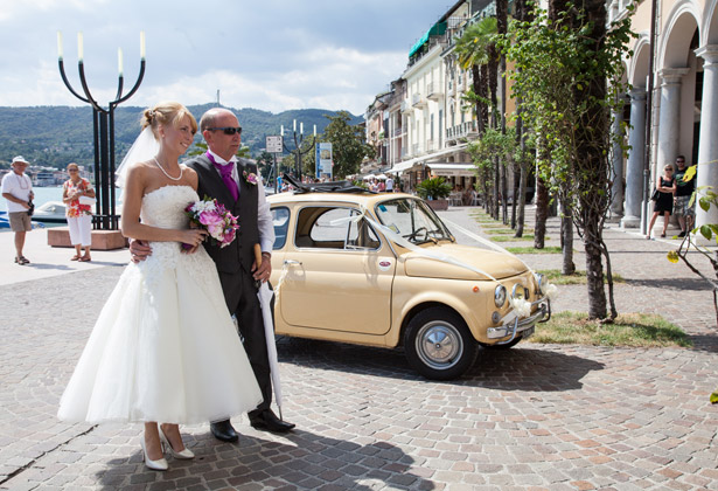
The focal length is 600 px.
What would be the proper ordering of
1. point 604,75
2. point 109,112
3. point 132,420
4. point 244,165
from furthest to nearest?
point 109,112 → point 604,75 → point 244,165 → point 132,420

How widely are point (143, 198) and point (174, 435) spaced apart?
149 centimetres

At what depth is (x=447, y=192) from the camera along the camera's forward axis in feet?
122

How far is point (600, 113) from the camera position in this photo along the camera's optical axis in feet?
23.9

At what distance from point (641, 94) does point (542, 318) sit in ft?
53.4

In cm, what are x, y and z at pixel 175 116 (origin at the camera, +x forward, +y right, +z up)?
(351, -107, 76)

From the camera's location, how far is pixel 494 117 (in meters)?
25.9

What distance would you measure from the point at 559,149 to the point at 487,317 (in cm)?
339

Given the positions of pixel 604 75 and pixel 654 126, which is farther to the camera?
pixel 654 126

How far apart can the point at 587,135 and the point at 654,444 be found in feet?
14.4

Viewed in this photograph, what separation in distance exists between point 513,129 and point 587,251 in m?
14.8

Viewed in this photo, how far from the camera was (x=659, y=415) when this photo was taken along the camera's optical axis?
14.7 feet

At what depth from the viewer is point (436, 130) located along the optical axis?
62656 mm

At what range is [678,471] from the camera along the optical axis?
3570 mm

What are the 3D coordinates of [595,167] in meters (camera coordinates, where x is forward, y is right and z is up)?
(7.38, 2.92, 0.96)

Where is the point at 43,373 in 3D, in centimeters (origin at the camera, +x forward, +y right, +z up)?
(565, -297, -120)

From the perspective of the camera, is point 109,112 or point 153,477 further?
point 109,112

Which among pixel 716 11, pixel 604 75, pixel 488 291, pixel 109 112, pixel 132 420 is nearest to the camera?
pixel 132 420

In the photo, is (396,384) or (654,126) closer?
(396,384)

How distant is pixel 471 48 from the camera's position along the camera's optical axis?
2767 cm

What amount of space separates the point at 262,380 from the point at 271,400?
24 centimetres

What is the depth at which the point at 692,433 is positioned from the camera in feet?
13.6

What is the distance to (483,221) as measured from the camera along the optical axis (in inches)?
984
